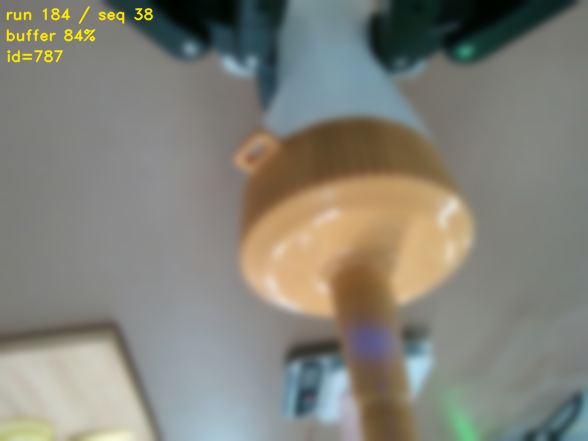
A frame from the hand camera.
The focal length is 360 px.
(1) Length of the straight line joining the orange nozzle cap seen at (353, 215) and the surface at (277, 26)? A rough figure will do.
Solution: 6cm
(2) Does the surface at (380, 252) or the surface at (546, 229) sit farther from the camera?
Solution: The surface at (546, 229)
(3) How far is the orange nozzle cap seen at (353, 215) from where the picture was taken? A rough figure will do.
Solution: 7cm
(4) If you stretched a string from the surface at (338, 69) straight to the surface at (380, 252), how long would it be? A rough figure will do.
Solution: 5cm
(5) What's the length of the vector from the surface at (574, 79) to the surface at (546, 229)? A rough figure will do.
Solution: 18cm
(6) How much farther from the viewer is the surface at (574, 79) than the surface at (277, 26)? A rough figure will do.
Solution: 21cm
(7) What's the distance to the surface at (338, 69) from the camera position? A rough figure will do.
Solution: 9cm
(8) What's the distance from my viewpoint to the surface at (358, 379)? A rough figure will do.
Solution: 6cm
